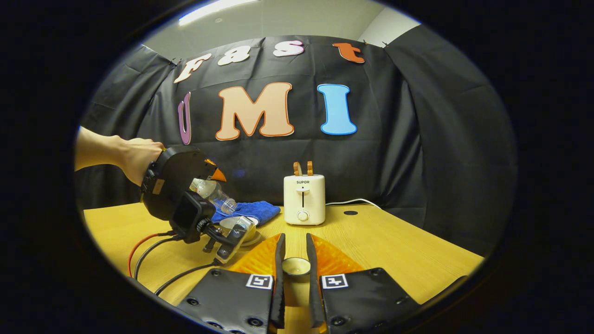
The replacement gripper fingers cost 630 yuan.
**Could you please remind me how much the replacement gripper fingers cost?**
630 yuan

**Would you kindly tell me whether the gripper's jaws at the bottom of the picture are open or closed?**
They are open.

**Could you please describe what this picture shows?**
A wide-angle view of a yellowish wooden table with a small white appliance, a blue cloth and a hand holding a black gripper device at the left, in front of a black curtain with colourful letters reading "Fast UMI".

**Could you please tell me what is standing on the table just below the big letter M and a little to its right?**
It is a white toaster with slices sticking out of the top.

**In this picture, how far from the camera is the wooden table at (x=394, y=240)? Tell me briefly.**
25.3 centimeters, roughly.

